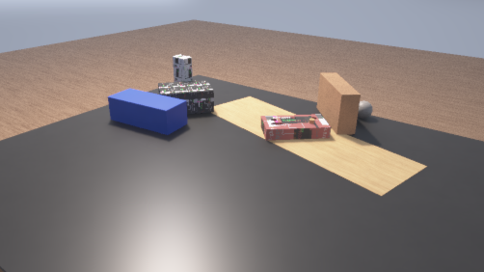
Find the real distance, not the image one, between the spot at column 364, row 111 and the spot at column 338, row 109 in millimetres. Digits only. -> 162
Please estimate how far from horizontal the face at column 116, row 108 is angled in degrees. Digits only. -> 90
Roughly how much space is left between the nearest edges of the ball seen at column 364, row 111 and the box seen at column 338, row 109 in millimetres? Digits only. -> 45
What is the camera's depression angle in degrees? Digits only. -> 25
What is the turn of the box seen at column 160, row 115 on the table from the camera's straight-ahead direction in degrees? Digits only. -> 62
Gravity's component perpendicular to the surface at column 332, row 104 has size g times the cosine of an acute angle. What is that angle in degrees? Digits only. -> 90
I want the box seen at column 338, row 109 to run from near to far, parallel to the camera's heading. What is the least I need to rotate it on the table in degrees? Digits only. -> 6
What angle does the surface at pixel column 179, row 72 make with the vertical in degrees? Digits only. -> 0
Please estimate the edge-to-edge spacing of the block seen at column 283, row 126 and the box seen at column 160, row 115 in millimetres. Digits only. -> 230
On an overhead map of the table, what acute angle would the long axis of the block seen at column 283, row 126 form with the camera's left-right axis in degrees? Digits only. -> 6
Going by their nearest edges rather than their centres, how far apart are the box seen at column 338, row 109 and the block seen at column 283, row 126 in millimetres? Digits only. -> 28
